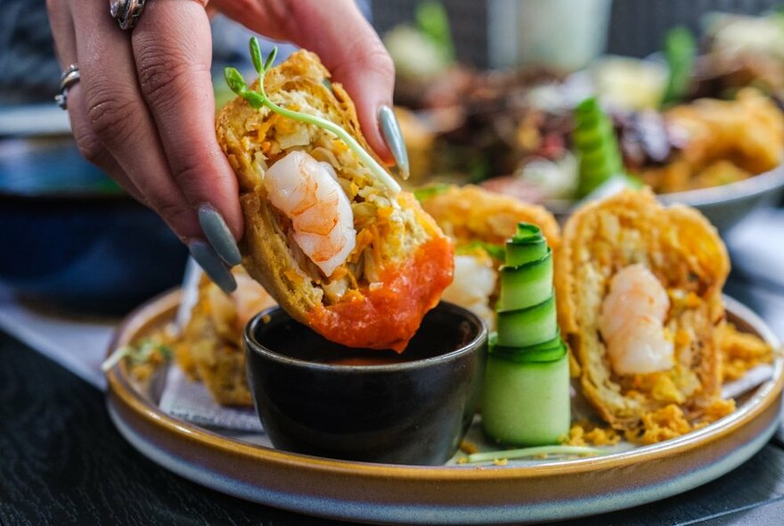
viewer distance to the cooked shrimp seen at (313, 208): 35 centimeters
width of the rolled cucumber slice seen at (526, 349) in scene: 2 centimeters
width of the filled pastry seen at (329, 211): 5 centimeters
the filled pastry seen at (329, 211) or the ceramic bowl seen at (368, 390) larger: the filled pastry
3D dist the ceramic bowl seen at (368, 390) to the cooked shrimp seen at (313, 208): 5 centimeters
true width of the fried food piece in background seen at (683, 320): 5 centimeters
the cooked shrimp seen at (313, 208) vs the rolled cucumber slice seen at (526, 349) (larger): the rolled cucumber slice
